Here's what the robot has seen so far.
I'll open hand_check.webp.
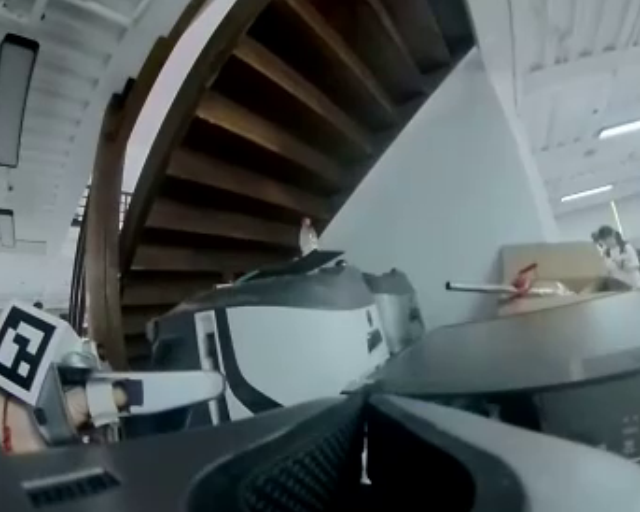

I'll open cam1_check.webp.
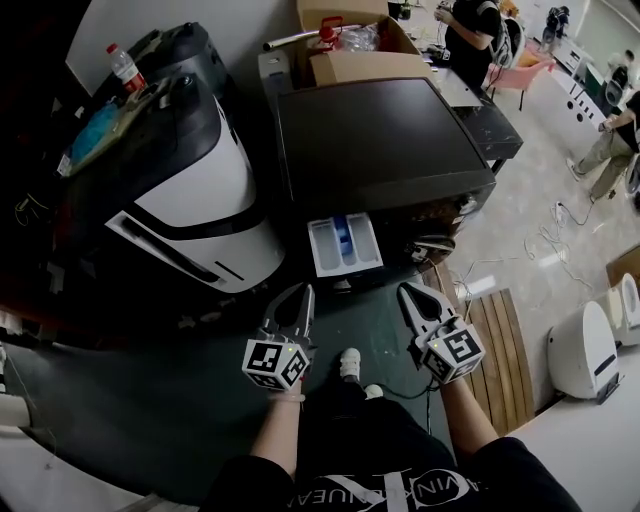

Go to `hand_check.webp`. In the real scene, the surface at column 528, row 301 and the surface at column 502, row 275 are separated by 0.6 m, point to point.
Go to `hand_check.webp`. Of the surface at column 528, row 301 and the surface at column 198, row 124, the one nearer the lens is the surface at column 528, row 301.
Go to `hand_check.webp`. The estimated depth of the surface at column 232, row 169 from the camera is 1.4 m.
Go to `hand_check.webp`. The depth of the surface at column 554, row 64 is 1.6 m.
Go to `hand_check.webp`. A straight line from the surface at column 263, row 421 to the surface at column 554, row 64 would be 3.0 m long.
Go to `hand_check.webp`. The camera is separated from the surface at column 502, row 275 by 1.3 m.
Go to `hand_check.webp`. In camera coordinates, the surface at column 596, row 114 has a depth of 2.2 m.
